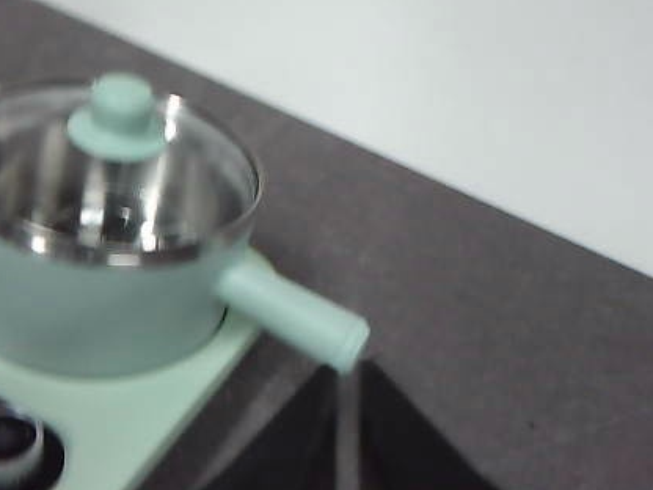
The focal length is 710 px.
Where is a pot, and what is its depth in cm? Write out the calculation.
Pixel: (101, 200)
Edges: (153, 94), (158, 365)
Size in the image = sqrt((158 - 153)**2 + (365 - 94)**2) = 271 px
Actual size ~ 14.4 cm
Depth = focal length * actual size / size in the image = 710 * 14.4 / 271 = 37.7 cm
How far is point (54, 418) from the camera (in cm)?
34.4
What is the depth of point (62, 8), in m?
0.849
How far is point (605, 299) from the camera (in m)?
0.686
